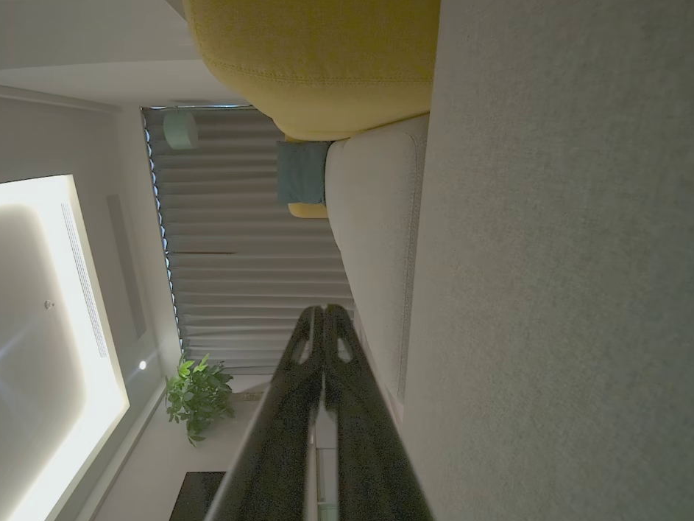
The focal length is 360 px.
**Question:** Can you tell how far the potted plant at column 198, row 394 is from the camera? Tell me briefly.
**Answer:** Roughly 343 cm.

**Question:** What depth would a depth sensor at the camera report for point column 378, row 231? Tell me briefly.
**Answer:** About 73 cm.

**Question:** Let me know the depth of point column 30, row 232. Tell me briefly.
**Answer:** Depth: 231 cm.

**Question:** How much distance separates the camera from point column 330, row 156? Tell me briefly.
**Answer:** About 244 cm.

**Question:** Under 30 cm from the camera, point column 611, row 404?
**Answer:** Yes.

**Question:** Is point column 36, row 72 farther from the camera than point column 60, row 124, or is it the other way around? Tell me briefly.
**Answer:** Point column 60, row 124, I'd say.

**Question:** What's the distance from my viewpoint to point column 646, row 388? Answer in a sentence.
**Answer:** I'd estimate 14 cm.

**Question:** How far does the potted plant at column 198, row 394 sit from point column 378, row 231? Tell me briefly.
**Answer:** Around 341 cm, point to point.

